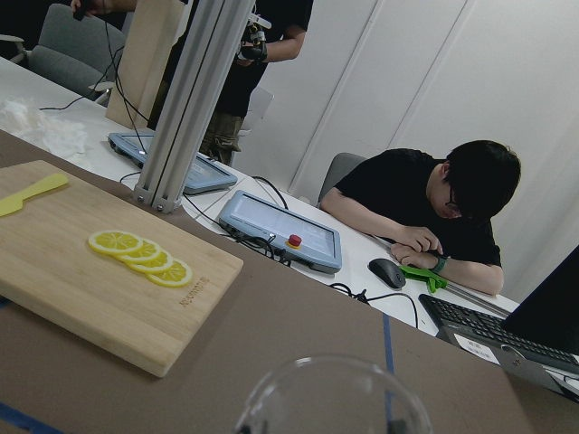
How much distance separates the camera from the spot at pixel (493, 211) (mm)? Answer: Looks like 1168mm.
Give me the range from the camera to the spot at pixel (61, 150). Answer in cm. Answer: About 85cm from the camera.
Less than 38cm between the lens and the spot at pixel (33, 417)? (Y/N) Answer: Y
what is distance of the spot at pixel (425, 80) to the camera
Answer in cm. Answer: It's about 230cm away.
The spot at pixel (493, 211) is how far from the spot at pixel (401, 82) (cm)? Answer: Close to 137cm.
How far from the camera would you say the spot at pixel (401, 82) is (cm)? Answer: 233cm or so.
